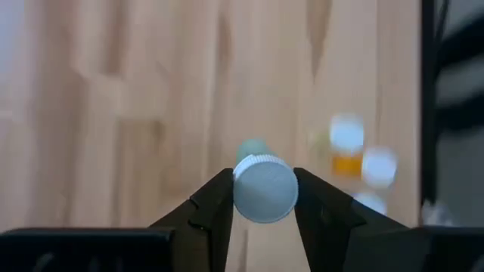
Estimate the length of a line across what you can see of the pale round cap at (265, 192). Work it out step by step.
Actual size ≈ 2.6 cm
Edges: (265, 155), (265, 222)
Apparent size = 222 - 155 = 67 px
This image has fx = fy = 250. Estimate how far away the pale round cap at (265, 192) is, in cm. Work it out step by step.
Distance = focal length * actual size / apparent size = 250 * 2.6 / 67 = 9.7 cm
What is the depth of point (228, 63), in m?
0.261
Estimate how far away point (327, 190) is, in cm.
8.2
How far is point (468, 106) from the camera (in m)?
0.294
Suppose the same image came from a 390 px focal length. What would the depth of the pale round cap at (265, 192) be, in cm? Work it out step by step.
Distance = focal length * actual size / apparent size = 390 * 2.6 / 67 = 15.1 cm
